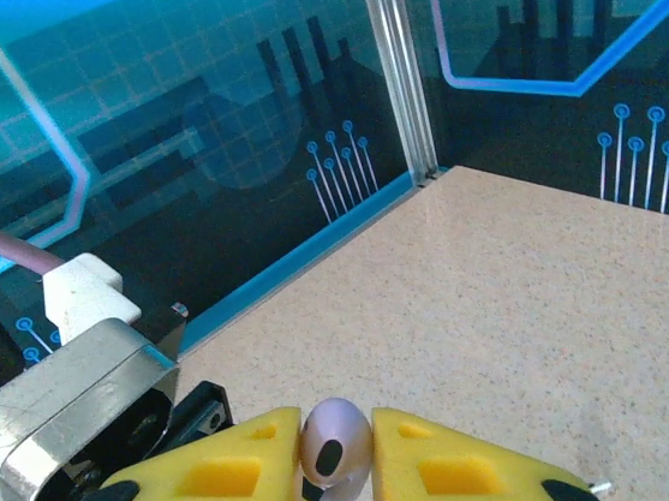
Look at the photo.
How far would I have to move to get from point [119, 285] to point [637, 6] in a straight line (inches)?
Answer:
About 22.5 in, straight-line.
Tell me which of point [637, 6] and point [327, 117] sits nearer to the lens.
Answer:
Point [637, 6] is closer.
Which object, point [53, 485] or point [465, 493], has more distance to the camera?
Answer:
Point [53, 485] sits farther back.
For this image, determine the depth of point [548, 102]. I need it in inches.
Answer:
Somewhere near 24.4 in.
depth from camera for point [119, 285]
I need it in inches.
Answer:
I'd estimate 5.4 in.
How far does the camera sit from point [77, 233] (inches)?
Answer:
Around 23.0 in.
